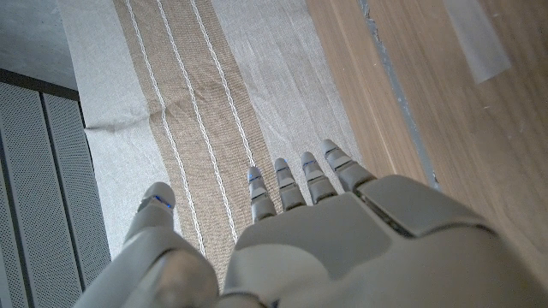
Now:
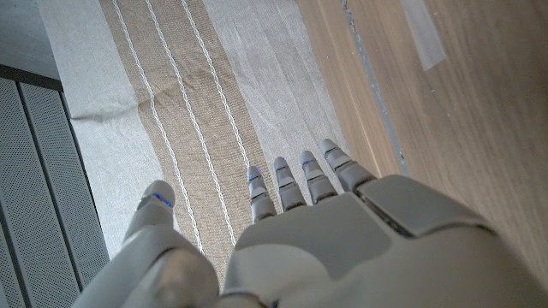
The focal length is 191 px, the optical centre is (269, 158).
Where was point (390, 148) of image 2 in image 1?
[419, 168]
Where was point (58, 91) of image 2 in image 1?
[78, 101]
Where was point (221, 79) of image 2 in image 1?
[232, 90]
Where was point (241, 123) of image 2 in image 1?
[251, 136]
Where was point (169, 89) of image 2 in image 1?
[181, 100]
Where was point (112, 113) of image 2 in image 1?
[124, 123]
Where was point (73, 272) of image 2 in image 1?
[79, 281]
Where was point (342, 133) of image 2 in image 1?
[358, 148]
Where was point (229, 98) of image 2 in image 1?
[241, 111]
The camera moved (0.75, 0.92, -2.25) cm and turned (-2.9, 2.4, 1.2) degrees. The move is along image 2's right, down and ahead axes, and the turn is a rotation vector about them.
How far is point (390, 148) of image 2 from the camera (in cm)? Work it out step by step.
In image 1: (419, 168)
Lens distortion: small
Corrected for the turn = (419, 168) rotated by (2.9, -2.4, -1.2) degrees = (406, 155)
Parallax in x = 406 - 390 = 16 px
Pixels from centre = 406 - 269 = 137 px
Depth = (focal length * move right - pixels from centre * move ahead) / parallax = (191 * 0.75 - 137 * (-2.25)) / 16 = (143.25 - (-308.25)) / 16 = 451.5 / 16 = 28.2 cm
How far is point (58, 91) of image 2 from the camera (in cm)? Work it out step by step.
In image 1: (78, 101)
Lens distortion: small
Corrected for the turn = (78, 101) rotated by (2.9, -2.4, -1.2) degrees = (57, 92)
Parallax in x = 57 - 58 = -1 px, too small to triangulate
Depth by eye: about 131.4 cm
